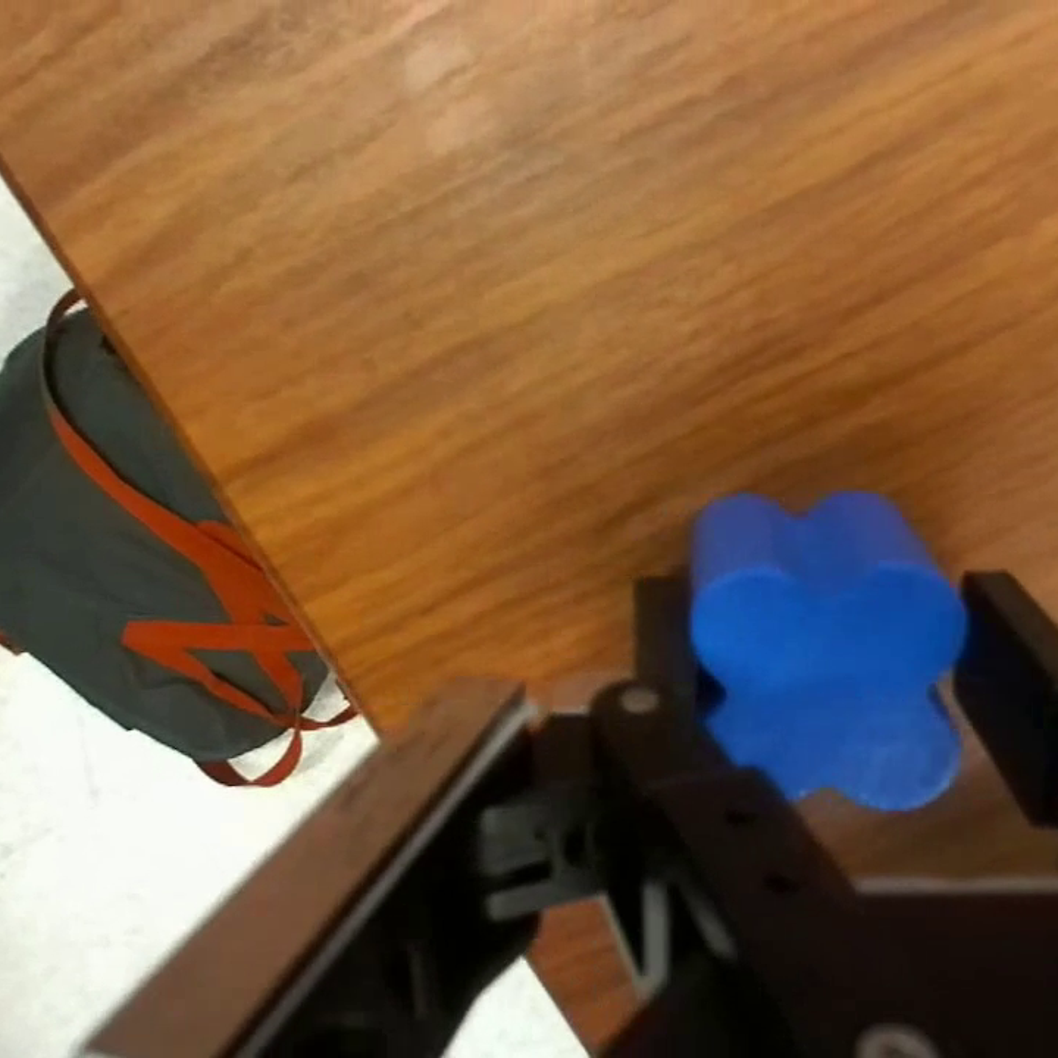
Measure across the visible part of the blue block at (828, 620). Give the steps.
Real size: about 4.6 cm
Opposite edges: (828, 495), (828, 789)
Size in pixels = 789 - 495 = 294 px
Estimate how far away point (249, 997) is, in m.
0.081
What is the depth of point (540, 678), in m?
0.197
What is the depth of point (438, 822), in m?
0.102
